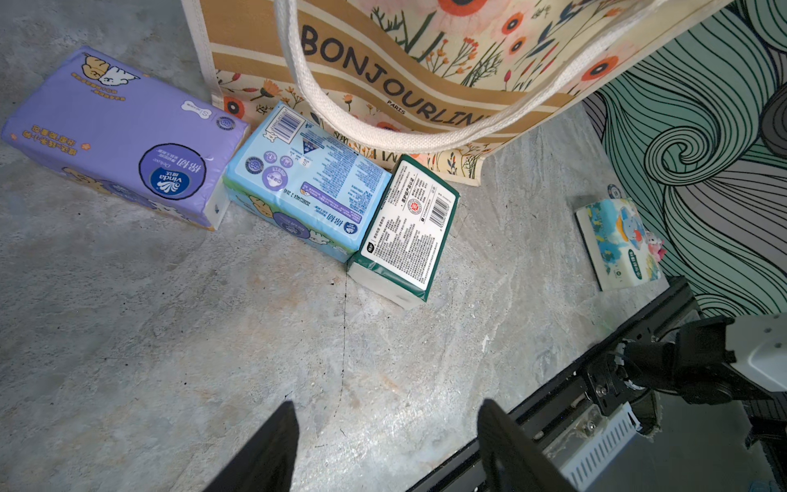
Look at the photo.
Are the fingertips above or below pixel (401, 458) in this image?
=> above
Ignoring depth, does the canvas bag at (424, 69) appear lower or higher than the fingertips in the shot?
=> higher
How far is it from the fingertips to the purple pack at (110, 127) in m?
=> 0.29
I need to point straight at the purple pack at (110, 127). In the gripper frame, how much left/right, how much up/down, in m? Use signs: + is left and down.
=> (0.22, -0.07)
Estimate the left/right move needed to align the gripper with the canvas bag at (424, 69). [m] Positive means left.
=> -0.03
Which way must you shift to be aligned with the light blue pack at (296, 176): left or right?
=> left
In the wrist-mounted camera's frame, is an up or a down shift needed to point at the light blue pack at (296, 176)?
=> up
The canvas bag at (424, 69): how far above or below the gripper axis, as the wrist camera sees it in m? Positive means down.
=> -0.11
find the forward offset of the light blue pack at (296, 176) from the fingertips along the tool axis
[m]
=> 0.20
